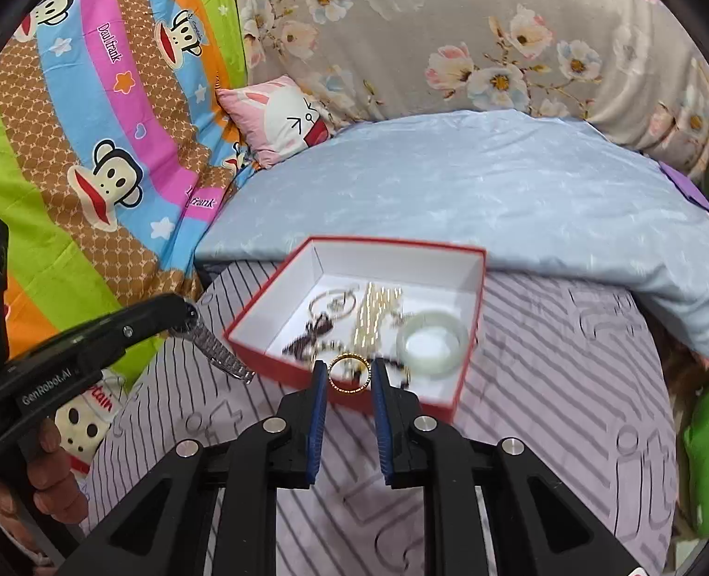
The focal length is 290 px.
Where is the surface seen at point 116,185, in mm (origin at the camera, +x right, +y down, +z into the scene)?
(-502, -225, 427)

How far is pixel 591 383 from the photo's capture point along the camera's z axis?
0.632 feet

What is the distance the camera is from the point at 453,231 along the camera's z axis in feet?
1.22

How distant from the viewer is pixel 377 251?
35.1 cm

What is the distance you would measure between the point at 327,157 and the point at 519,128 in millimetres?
613

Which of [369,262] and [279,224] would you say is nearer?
[369,262]

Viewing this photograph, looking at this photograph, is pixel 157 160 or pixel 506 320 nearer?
pixel 506 320

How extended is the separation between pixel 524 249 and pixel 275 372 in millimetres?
325

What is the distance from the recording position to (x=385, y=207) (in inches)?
18.42

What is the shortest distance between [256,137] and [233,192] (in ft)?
0.84

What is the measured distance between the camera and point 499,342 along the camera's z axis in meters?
0.27

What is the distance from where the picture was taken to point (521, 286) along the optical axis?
31.1 cm

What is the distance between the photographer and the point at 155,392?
0.31 metres

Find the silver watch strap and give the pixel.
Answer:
(221, 354)

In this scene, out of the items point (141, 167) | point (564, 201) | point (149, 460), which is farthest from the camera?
point (141, 167)

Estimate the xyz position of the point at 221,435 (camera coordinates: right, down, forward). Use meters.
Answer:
(-0.141, 0.154, 0.252)

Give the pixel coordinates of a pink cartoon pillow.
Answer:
(284, 117)

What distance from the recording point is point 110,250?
0.41 m

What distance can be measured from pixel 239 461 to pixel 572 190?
599mm

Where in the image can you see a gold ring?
(349, 374)

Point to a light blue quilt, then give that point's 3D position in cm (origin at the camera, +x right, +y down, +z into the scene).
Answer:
(488, 182), at (24.8, -19.6, 46.8)

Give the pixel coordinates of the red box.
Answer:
[349,396]

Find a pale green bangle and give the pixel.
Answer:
(432, 347)
